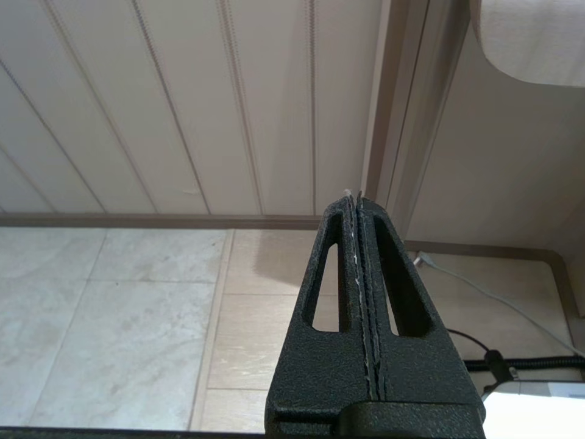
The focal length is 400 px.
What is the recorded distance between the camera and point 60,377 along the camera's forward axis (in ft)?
2.556

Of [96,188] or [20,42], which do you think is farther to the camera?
[96,188]

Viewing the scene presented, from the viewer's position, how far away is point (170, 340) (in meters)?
0.797

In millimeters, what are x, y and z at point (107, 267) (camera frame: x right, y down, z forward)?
(-416, 110, 911)

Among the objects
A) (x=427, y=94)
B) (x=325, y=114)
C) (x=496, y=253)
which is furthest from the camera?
(x=496, y=253)

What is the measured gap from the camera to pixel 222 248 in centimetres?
91.5

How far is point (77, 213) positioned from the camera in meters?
0.971

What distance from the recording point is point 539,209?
75.4cm

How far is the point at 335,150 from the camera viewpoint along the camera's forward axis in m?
0.743

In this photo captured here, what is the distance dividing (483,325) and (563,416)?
0.316 m

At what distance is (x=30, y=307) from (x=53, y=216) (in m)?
0.228

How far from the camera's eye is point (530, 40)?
16.5cm

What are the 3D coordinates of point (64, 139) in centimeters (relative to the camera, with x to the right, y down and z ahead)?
(-43.7, -15.3, 78.4)

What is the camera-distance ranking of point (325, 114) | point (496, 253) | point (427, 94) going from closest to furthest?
point (427, 94)
point (325, 114)
point (496, 253)

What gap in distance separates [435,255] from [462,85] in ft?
1.380

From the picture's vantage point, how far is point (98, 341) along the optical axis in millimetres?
811

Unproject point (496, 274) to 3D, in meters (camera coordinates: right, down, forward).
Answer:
(0.448, 0.120, 0.835)

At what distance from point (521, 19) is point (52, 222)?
107.3 centimetres

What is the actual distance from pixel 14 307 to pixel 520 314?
1073mm

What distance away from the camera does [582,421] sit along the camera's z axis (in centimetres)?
46.3

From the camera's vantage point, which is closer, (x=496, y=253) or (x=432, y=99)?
(x=432, y=99)

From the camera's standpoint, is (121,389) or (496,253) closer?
(121,389)

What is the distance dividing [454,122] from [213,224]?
579 millimetres
